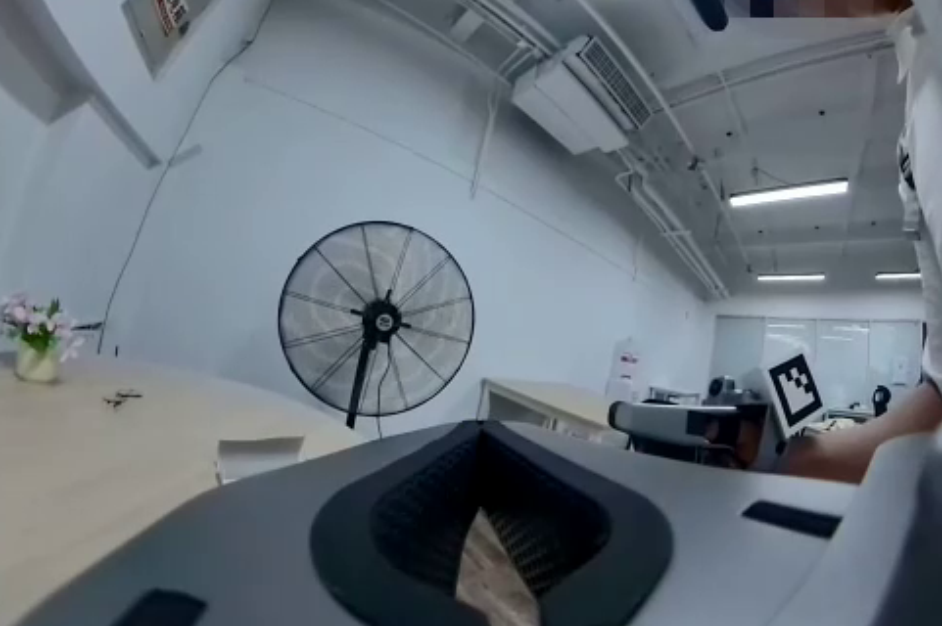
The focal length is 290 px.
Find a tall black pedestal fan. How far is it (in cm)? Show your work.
Location: (378, 315)
Edges: (288, 362), (464, 275)
Size in pixels = √((464 - 288)² + (362 - 275)²) = 196 px
Physical size ≈ 79.9 cm
Distance from the camera = focal length × physical size / size in pixels = 290 × 79.9 / 196 = 118.2 cm
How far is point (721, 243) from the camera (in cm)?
442.1
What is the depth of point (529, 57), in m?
2.050
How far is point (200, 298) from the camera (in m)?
1.193
